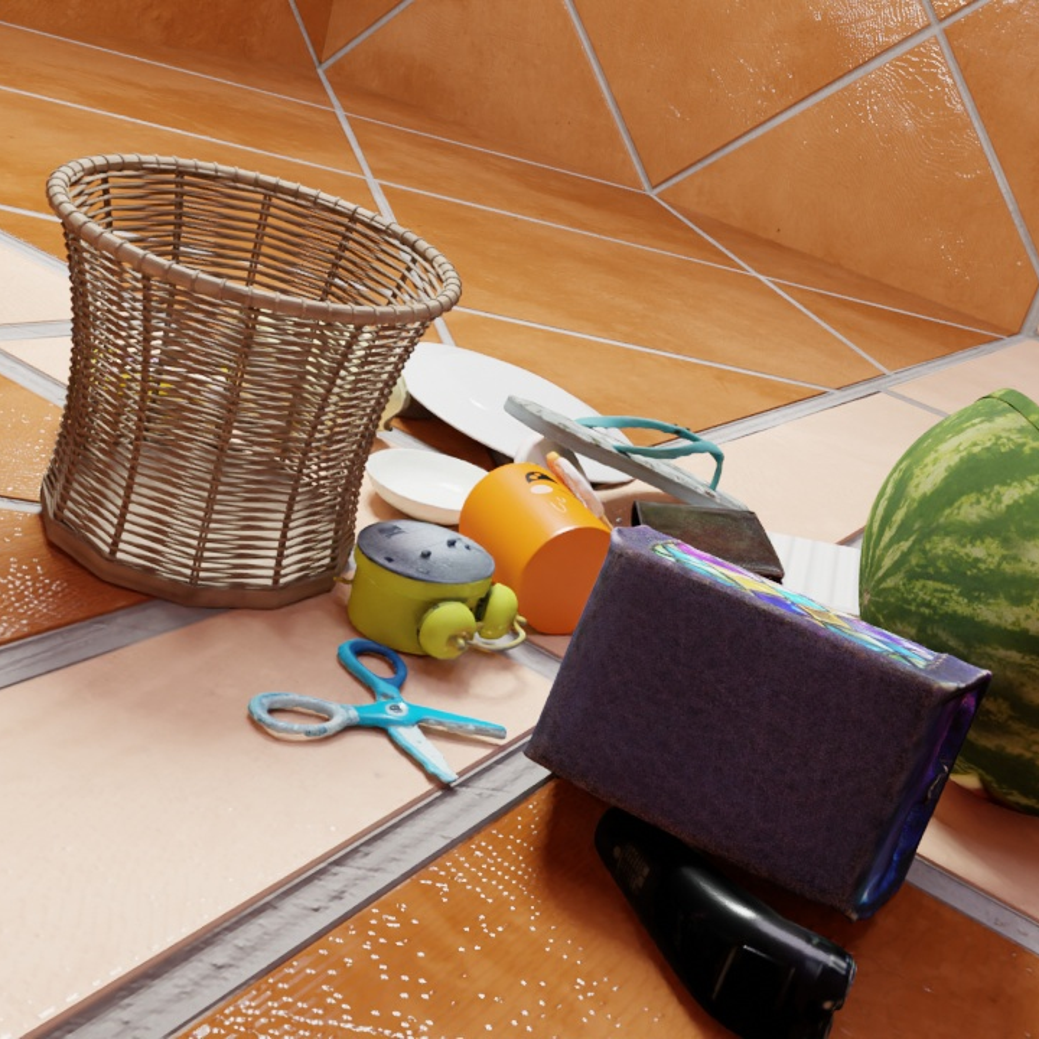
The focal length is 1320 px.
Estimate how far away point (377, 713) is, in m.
0.694
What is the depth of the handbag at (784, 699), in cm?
68.0
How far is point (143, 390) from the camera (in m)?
0.873
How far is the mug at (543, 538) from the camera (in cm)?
87.3
